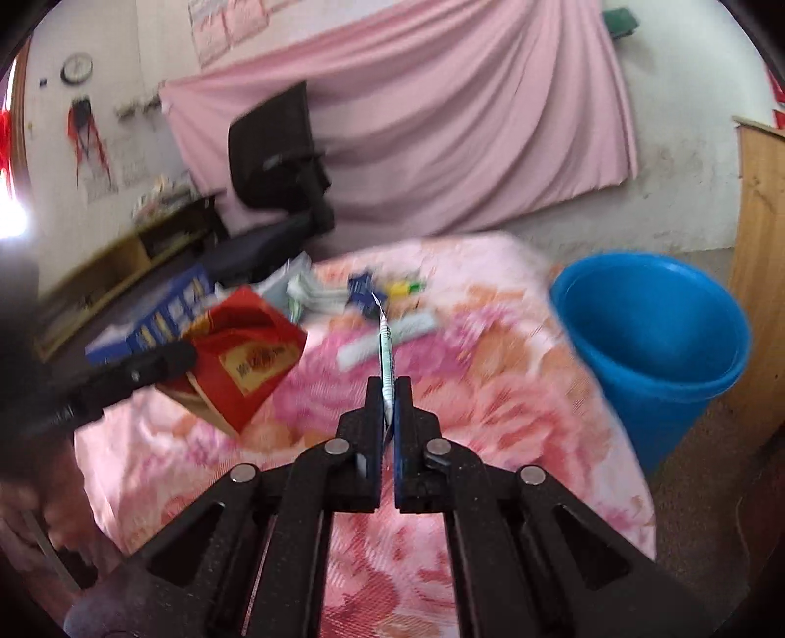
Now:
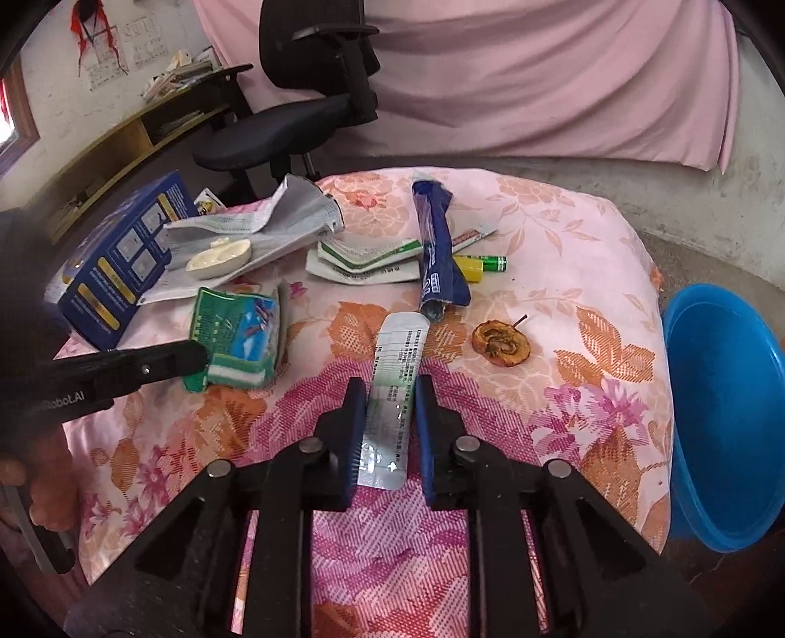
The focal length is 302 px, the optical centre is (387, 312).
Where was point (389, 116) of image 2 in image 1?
[346, 226]
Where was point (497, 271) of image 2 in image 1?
[419, 290]
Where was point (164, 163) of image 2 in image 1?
[158, 280]
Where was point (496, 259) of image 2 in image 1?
[418, 284]
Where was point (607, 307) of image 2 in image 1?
[488, 281]
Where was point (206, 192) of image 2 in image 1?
[218, 288]
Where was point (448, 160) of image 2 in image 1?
hidden
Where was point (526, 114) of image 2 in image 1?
[456, 196]
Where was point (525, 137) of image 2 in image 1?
[460, 216]
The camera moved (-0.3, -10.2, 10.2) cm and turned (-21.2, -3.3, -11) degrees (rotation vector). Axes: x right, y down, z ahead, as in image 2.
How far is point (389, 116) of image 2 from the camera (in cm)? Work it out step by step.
Same point in image 1: (346, 226)
Lens distortion: too large to triangulate
Depth by eye ≈ 81.0 cm
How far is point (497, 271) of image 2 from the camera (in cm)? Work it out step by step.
Same point in image 1: (419, 290)
Lens distortion: small
Corrected for the turn = (419, 290) rotated by (21.2, 3.3, 11) degrees = (456, 178)
Shift in y = 178 − 271 = -93 px
Pixels from centre = 178 − 312 = -134 px
Depth = (focal length × move down − pixels from centre × move ahead) / shift = (302 × (-10.2) − (-134) × 10.2) / (-93) = (-3080.4 − (-1366.8)) / (-93) = -1713.6 / (-93) = 18.4 cm
